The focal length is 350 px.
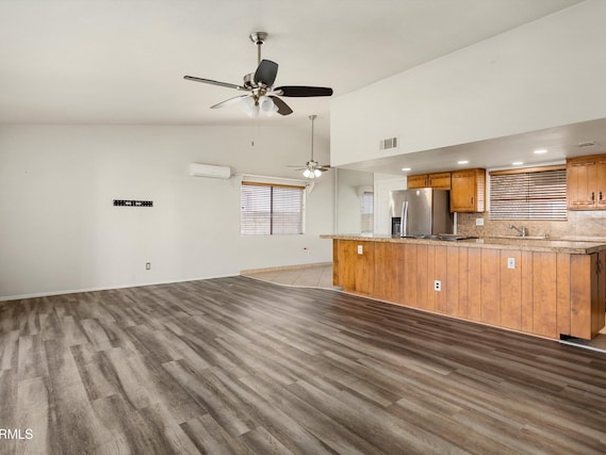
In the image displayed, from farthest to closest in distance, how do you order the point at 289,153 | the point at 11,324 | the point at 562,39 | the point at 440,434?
the point at 289,153 > the point at 11,324 > the point at 562,39 > the point at 440,434

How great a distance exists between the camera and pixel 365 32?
3368 mm

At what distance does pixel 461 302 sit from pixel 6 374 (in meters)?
4.52

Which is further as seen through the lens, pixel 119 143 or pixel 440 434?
pixel 119 143

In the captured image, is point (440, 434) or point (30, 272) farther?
point (30, 272)

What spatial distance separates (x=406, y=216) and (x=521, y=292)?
268cm

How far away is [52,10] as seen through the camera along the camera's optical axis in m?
2.37

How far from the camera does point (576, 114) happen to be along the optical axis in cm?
319

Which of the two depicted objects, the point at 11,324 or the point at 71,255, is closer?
the point at 11,324

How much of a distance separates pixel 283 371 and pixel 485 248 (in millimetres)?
2730

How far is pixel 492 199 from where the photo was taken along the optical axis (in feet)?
19.9

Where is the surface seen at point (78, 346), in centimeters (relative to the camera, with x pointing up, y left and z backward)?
(-114, 216, -330)

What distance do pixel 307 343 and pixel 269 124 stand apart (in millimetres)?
5750

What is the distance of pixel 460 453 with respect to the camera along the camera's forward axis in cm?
180

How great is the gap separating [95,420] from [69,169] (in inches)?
196

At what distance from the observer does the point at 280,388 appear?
2.50 meters

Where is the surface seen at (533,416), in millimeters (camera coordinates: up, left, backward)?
(-1149, -1401, -2147)

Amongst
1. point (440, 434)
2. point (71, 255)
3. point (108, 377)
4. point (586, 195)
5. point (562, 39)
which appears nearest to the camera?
point (440, 434)

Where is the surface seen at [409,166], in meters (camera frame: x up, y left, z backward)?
(1.01, -1.76, -5.80)

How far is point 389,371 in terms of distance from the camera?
2.77 meters

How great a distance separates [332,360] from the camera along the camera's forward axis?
2980 mm

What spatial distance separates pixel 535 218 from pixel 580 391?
381 centimetres

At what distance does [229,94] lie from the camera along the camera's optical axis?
4.86 meters
